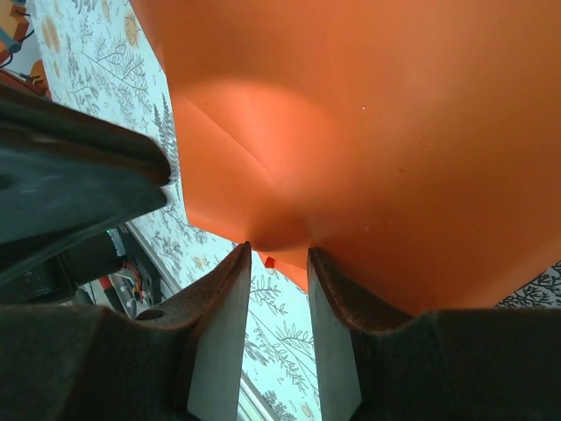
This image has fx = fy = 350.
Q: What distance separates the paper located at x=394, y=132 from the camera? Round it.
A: approximately 10 cm
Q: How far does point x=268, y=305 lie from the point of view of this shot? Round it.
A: approximately 21 cm
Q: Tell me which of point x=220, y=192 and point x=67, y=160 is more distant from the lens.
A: point x=220, y=192
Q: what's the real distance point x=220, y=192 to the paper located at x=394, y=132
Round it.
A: approximately 9 cm
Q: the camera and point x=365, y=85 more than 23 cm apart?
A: no
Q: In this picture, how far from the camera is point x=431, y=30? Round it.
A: approximately 8 cm
